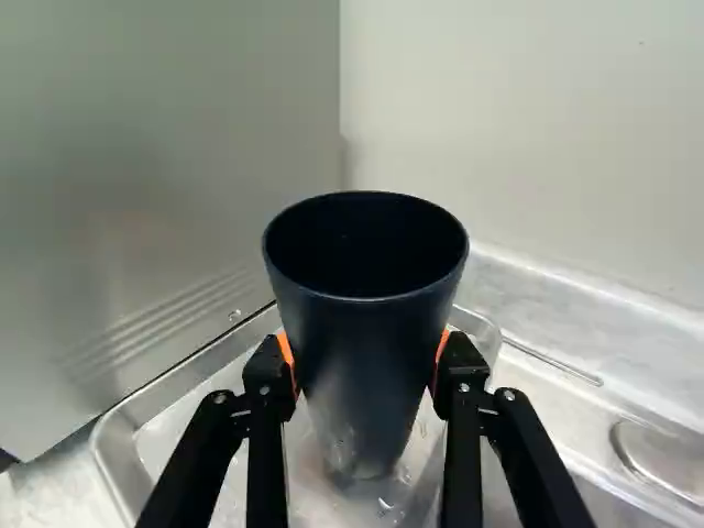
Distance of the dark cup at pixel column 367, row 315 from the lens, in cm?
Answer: about 8.2 centimetres
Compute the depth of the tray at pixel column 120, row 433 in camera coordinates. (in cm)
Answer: about 20.2 centimetres
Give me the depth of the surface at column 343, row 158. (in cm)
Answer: about 39.3 centimetres
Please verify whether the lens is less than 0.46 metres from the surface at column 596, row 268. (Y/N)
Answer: Y
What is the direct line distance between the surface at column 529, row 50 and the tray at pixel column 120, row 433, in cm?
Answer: about 46.8 centimetres
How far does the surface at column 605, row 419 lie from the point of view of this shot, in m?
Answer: about 0.244 metres
